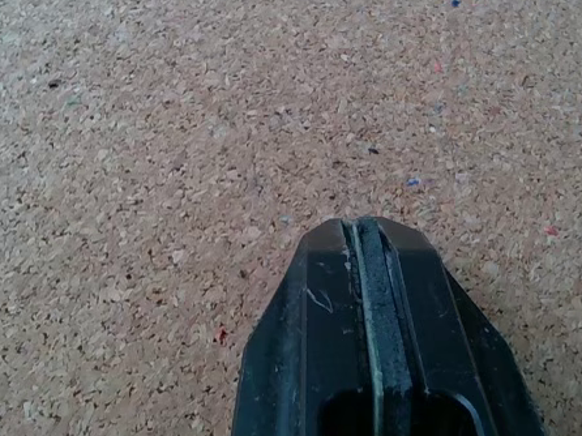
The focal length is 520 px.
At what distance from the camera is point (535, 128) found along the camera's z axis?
12.1cm

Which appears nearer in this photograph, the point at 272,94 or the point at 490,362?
the point at 490,362

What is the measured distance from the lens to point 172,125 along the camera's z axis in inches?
4.75

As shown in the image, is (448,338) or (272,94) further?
(272,94)

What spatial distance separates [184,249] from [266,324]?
0.121 feet

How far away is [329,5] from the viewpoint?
0.139m

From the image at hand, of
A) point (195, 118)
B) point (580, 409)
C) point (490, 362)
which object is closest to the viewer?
point (490, 362)

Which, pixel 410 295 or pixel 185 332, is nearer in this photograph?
pixel 410 295

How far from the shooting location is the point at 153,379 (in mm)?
96

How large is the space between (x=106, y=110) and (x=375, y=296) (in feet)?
0.273

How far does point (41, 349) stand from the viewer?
9.8cm

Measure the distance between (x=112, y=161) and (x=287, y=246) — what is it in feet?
0.145

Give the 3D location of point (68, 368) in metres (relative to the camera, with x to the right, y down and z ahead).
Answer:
(-0.041, 0.028, 0.097)

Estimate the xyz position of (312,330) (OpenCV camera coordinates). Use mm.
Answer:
(3, 14, 65)

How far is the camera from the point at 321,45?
132mm

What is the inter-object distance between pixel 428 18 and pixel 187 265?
0.302ft

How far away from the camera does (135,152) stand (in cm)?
11.7

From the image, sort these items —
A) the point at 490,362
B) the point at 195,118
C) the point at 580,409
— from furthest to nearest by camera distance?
1. the point at 195,118
2. the point at 580,409
3. the point at 490,362

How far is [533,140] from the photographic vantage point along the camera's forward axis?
0.120m

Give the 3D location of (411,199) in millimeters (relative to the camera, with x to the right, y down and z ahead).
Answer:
(27, -4, 113)

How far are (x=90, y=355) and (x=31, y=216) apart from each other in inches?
1.33

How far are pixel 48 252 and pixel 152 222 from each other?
0.021m

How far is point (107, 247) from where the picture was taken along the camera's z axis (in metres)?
0.107
